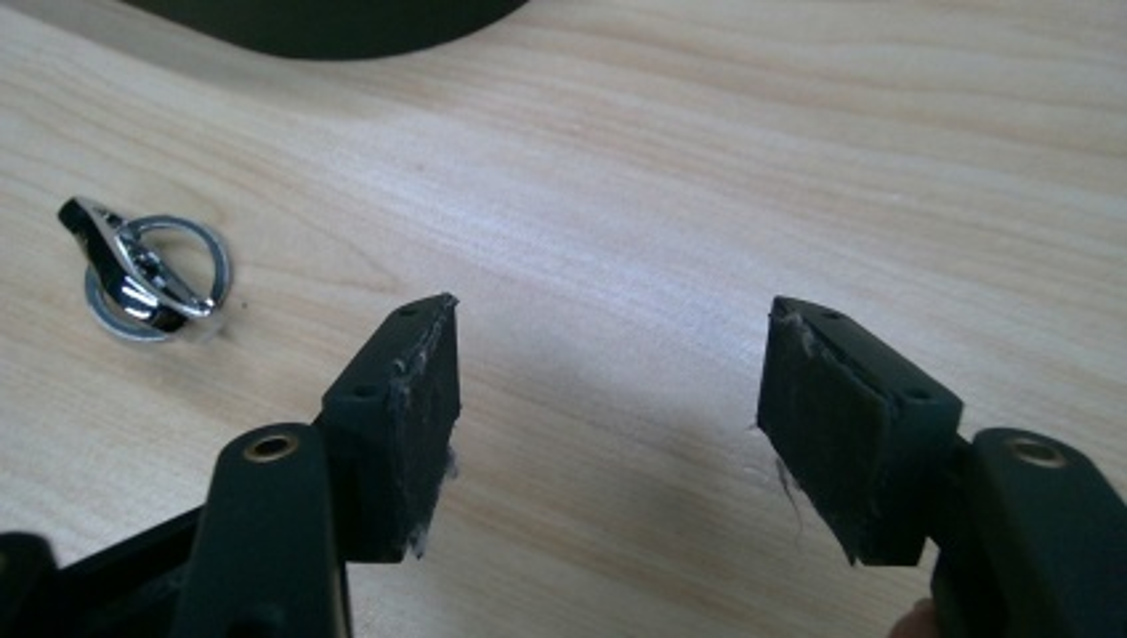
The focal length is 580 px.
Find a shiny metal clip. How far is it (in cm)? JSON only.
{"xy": [147, 307], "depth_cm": 11.1}
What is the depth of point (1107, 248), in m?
0.139
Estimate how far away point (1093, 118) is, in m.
0.152
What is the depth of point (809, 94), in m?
0.154
